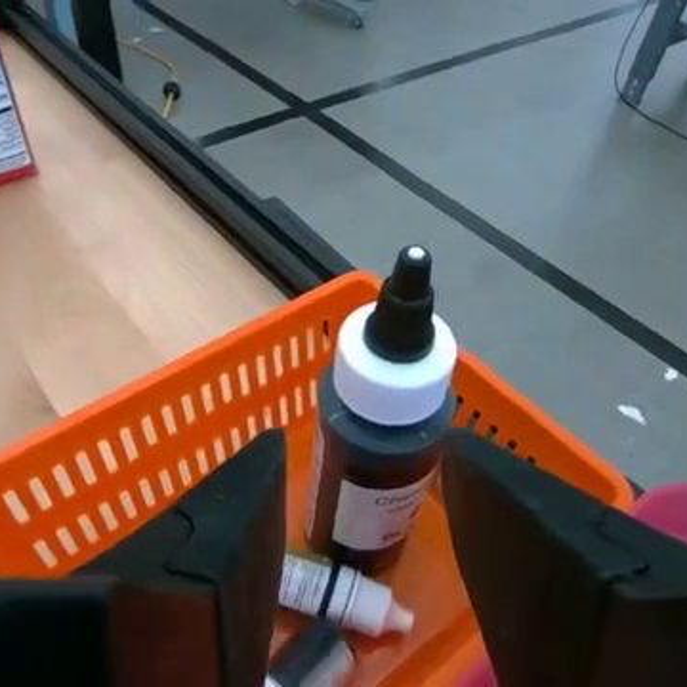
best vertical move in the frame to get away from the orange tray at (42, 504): up
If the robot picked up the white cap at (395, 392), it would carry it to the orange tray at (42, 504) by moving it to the left in the frame.
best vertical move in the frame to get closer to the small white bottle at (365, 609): down
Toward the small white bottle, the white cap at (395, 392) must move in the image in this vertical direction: down.
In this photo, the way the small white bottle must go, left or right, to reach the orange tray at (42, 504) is left.
